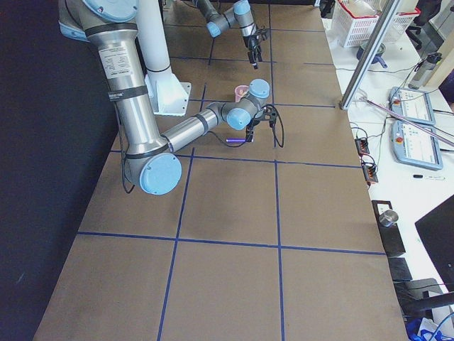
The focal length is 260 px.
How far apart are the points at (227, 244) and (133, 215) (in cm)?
40.7
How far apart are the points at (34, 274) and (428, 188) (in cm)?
173.3
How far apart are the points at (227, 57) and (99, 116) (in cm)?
88.6
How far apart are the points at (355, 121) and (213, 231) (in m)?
1.079
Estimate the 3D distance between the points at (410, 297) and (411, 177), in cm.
58.7
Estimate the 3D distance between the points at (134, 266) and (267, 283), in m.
0.490
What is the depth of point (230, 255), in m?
0.989
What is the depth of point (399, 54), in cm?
194.5
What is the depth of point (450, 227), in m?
0.847
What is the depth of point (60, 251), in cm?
110.0
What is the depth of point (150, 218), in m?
1.071
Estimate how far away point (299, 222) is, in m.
1.064
